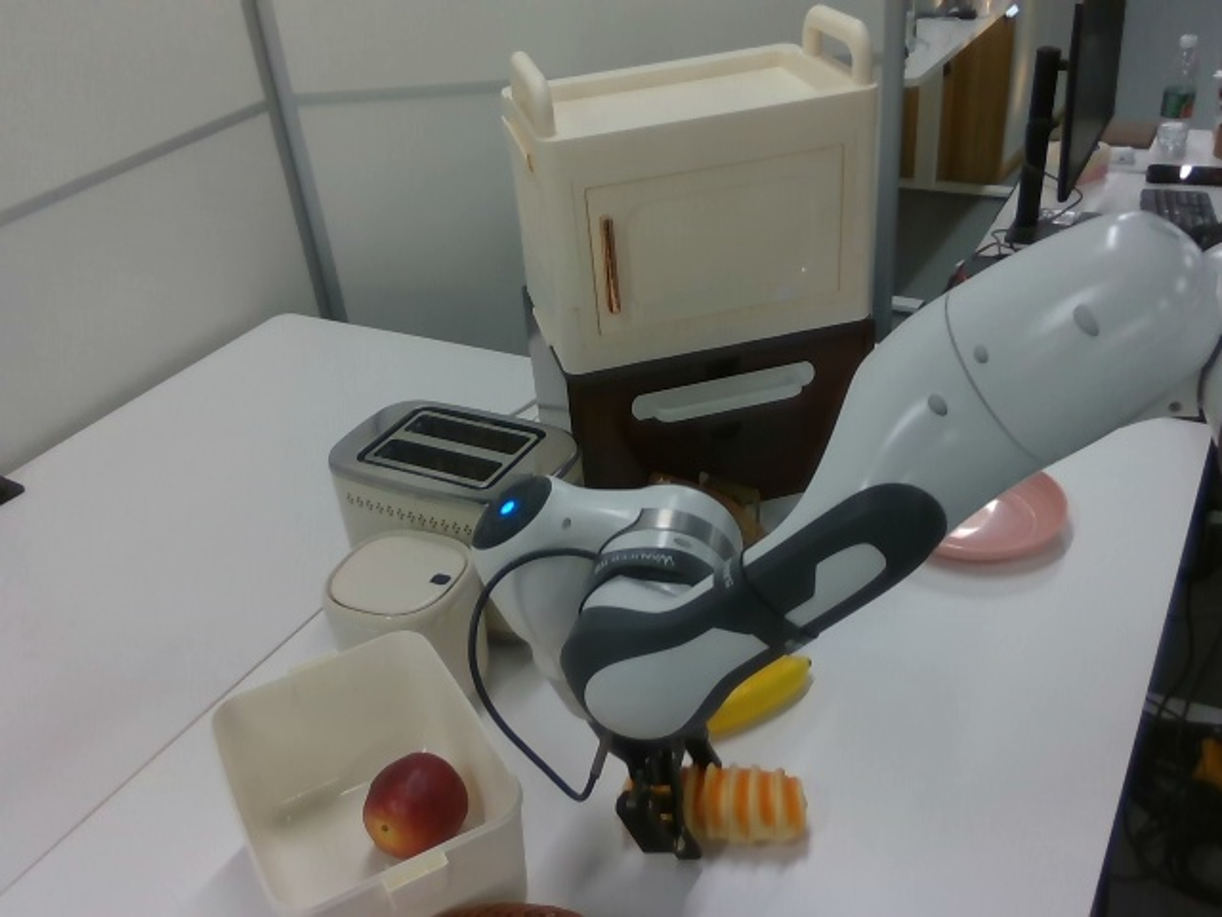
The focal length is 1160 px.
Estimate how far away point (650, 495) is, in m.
0.77
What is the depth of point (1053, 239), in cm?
59.6
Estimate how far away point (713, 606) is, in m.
0.65
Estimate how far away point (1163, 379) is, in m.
0.57
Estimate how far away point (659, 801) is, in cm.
90.6
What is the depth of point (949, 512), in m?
0.62
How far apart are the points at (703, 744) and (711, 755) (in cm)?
1.6
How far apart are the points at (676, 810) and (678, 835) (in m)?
0.02
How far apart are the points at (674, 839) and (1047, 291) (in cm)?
51.9
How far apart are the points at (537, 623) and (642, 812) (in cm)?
18.5
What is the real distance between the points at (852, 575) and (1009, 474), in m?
0.10
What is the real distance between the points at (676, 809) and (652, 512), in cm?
27.8
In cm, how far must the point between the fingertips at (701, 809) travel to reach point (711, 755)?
4.4
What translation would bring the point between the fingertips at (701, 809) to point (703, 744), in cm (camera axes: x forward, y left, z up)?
0.8, -0.2, 5.2
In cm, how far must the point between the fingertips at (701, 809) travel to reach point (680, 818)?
6.5
